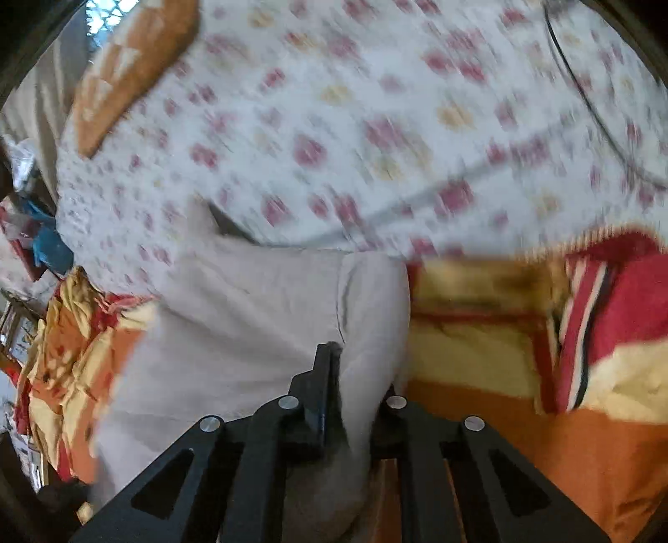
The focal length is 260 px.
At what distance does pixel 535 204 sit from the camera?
153 millimetres

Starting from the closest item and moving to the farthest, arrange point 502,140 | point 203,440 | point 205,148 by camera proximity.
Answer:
point 203,440 → point 502,140 → point 205,148

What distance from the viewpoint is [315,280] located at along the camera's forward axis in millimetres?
162

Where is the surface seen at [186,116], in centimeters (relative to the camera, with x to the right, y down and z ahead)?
(-18.7, -20.9, 22.8)

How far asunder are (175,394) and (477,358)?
196 mm

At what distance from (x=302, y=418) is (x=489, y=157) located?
0.20 m

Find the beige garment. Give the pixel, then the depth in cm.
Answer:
(251,318), 16.3 cm

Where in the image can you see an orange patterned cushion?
(125, 71)

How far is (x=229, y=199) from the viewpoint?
0.23m

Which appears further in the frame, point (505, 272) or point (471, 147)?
point (505, 272)

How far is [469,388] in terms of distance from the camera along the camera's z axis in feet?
0.45

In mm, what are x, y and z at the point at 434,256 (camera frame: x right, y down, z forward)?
(80, -24, 202)

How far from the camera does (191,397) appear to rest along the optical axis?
0.13 m

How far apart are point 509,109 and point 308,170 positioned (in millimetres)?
173

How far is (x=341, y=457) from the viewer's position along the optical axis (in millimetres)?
75

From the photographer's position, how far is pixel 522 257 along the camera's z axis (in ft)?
0.57

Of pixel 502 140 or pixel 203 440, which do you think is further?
pixel 502 140

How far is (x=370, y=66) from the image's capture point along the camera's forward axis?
0.16 metres

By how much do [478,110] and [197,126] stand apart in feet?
0.95
